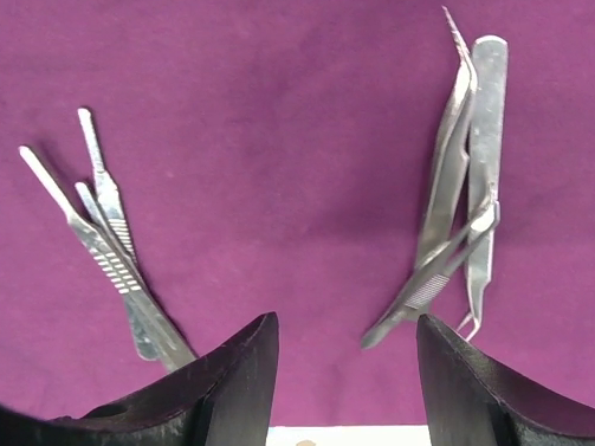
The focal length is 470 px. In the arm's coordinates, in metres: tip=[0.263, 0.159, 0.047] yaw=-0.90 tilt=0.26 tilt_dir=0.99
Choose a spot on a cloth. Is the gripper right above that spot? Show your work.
Cloth: at (266, 108)
Spot straight below the gripper: (356, 258)
Gap right in the picture ≈ -0.028 m
Gap up in the picture ≈ 0.058 m
Picture right, in the arm's axes = (cos(yaw), sin(yaw)) = (cos(-0.90), sin(-0.90)) = (0.622, -0.783)
Picture up, in the arm's axes = (-sin(yaw), cos(yaw)) = (0.783, 0.622)
Move = gap right * picture right + gap up * picture up = -0.028 * (0.622, -0.783) + 0.058 * (0.783, 0.622) = (0.028, 0.058) m
New position = tip + move = (0.263, 0.159) + (0.028, 0.058) = (0.291, 0.217) m
Distance to move = sqrt(0.028^2 + 0.058^2) = 0.064 m
Lined up (within 0.02 m)? 0.064 >= 0.02, so no
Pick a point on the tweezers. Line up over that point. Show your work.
Tweezers: at (101, 243)
Spot straight below the gripper: (356, 258)
Gap right in the picture ≈ -0.098 m
Gap up in the picture ≈ 0.006 m
Picture right, in the arm's axes = (cos(yaw), sin(yaw)) = (cos(-0.90), sin(-0.90)) = (0.622, -0.783)
Picture up, in the arm's axes = (-sin(yaw), cos(yaw)) = (0.783, 0.622)
Move = gap right * picture right + gap up * picture up = -0.098 * (0.622, -0.783) + 0.006 * (0.783, 0.622) = (-0.056, 0.080) m
New position = tip + move = (0.263, 0.159) + (-0.056, 0.080) = (0.207, 0.239) m
Distance to move = sqrt((-0.056)^2 + 0.080^2) = 0.098 m
Already lined up (within 0.02 m)? 0.098 >= 0.02, so no
